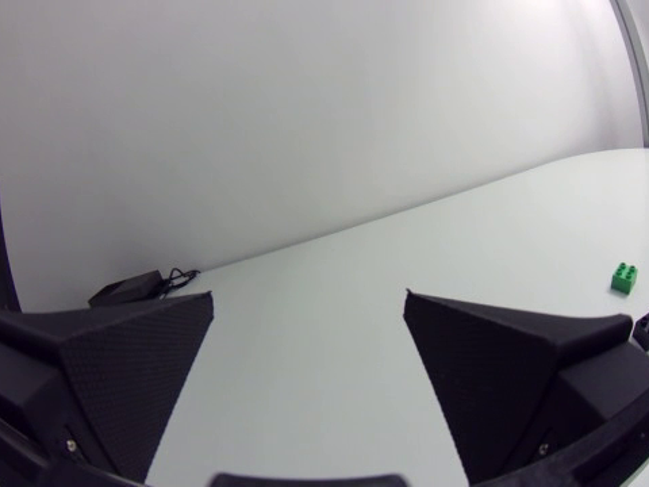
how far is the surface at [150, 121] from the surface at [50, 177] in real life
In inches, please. 19 inches
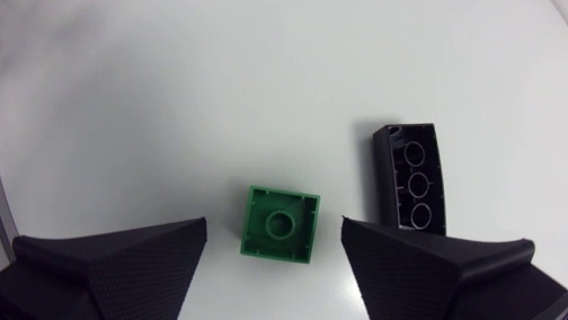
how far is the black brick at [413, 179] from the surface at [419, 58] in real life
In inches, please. 4 inches
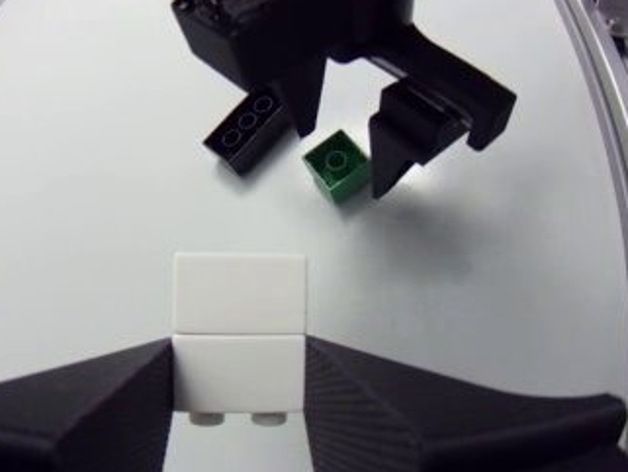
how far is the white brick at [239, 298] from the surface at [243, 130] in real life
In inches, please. 8 inches
